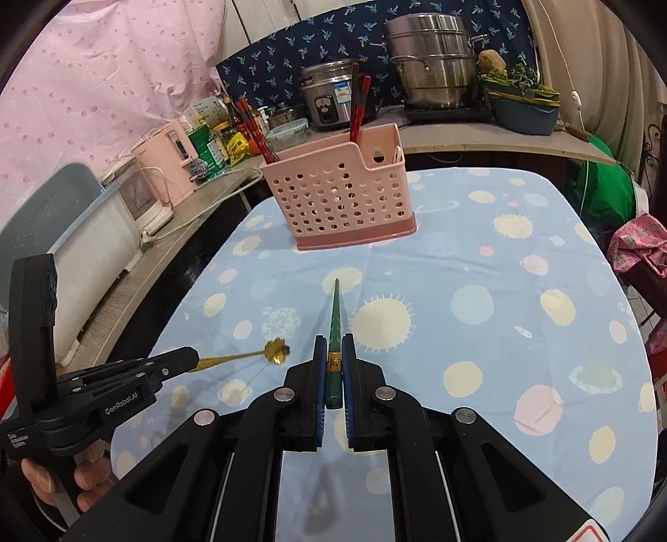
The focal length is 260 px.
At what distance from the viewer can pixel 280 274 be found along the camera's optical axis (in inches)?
14.70

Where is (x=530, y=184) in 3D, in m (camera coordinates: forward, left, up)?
(0.359, -0.368, 0.181)

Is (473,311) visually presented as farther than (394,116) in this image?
No

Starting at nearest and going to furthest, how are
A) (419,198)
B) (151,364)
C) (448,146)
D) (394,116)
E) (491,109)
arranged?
1. (151,364)
2. (419,198)
3. (448,146)
4. (491,109)
5. (394,116)

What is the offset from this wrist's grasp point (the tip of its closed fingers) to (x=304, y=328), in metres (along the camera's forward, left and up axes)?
(0.160, 0.036, -0.018)

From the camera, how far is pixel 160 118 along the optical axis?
0.674 meters

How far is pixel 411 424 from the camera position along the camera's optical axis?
2.46 inches

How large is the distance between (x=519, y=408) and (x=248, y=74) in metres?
1.439

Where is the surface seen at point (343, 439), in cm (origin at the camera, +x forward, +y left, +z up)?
(18.9, -0.7, -13.5)

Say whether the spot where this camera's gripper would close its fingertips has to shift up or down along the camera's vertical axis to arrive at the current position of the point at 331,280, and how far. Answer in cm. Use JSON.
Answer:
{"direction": "up", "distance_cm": 3.6}

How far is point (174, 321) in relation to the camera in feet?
1.228

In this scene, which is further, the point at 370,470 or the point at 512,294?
the point at 512,294

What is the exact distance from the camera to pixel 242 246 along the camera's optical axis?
0.475m

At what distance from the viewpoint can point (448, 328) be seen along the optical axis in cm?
23.1

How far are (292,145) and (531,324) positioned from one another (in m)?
0.847

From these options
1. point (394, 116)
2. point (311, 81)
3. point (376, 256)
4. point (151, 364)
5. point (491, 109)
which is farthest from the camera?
point (394, 116)

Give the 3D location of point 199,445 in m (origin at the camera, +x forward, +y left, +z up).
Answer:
(0.052, 0.036, -0.044)

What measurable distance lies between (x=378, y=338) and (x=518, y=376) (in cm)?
14.2

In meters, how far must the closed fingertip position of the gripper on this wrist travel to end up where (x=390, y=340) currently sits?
0.129

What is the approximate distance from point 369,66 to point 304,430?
121.3cm

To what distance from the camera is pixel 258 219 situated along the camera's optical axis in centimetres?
53.9

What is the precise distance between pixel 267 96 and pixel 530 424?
1.417 m

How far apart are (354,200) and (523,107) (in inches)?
22.60

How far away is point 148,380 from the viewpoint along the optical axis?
4.23 inches

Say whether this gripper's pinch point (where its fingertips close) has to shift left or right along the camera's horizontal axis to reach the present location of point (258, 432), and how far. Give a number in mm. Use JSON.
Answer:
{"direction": "left", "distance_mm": 22}

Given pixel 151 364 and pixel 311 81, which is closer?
pixel 151 364

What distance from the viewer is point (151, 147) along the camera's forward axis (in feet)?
1.745
